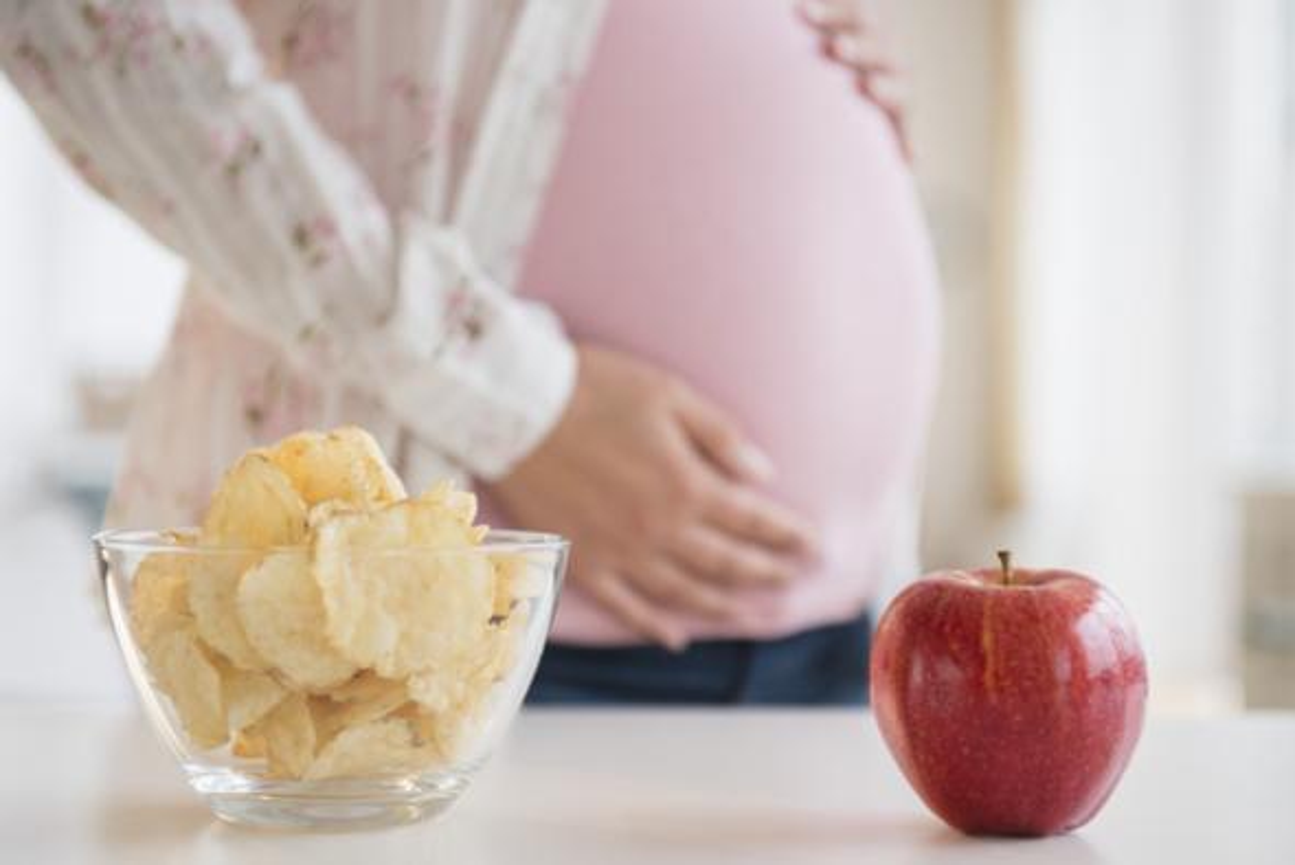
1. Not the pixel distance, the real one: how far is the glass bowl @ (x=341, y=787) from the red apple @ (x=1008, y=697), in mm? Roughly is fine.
About 195 millimetres
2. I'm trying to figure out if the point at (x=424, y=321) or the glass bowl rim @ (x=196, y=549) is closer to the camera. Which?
The glass bowl rim @ (x=196, y=549)
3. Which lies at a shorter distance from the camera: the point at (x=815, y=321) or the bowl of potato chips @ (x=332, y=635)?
The bowl of potato chips @ (x=332, y=635)
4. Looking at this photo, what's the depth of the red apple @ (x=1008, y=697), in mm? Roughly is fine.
About 884 millimetres
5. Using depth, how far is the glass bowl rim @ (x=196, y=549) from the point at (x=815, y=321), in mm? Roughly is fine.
About 518 millimetres
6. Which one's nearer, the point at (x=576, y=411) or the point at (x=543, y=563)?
The point at (x=543, y=563)
